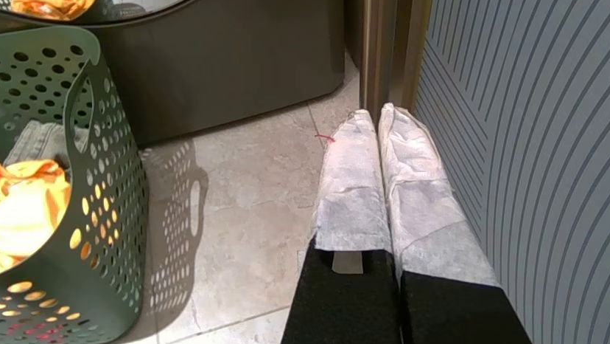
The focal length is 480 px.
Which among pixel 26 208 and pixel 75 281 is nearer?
pixel 75 281

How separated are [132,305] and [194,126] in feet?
1.127

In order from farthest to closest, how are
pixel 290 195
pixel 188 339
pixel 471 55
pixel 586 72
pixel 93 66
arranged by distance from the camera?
pixel 290 195
pixel 188 339
pixel 93 66
pixel 471 55
pixel 586 72

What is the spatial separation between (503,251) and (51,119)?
717 millimetres

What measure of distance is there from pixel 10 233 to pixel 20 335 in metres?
0.128

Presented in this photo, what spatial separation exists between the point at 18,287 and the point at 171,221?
0.340 meters

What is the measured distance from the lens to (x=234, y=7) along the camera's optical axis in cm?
73.2

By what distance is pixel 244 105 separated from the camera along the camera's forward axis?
0.900 meters

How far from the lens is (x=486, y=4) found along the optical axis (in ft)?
1.015

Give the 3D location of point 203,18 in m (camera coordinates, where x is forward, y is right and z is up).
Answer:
(0.733, -0.156, 0.237)

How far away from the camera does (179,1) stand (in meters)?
0.691

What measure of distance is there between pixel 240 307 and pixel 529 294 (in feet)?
1.576

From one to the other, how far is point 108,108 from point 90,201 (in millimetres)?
155

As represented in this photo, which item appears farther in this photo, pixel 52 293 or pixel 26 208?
pixel 26 208

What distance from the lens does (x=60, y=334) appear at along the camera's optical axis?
638mm

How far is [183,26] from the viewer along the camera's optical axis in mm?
732

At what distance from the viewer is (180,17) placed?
2.362ft

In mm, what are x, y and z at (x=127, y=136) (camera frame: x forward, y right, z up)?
(733, -267, 54)

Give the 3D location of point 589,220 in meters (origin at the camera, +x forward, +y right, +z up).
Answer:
(0.263, 0.162, -0.028)

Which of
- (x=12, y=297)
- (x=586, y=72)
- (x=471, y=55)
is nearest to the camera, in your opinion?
(x=586, y=72)

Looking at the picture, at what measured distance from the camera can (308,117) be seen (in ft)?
3.101

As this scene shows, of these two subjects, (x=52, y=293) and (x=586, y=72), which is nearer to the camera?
(x=586, y=72)

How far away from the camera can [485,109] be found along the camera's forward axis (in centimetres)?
34.9
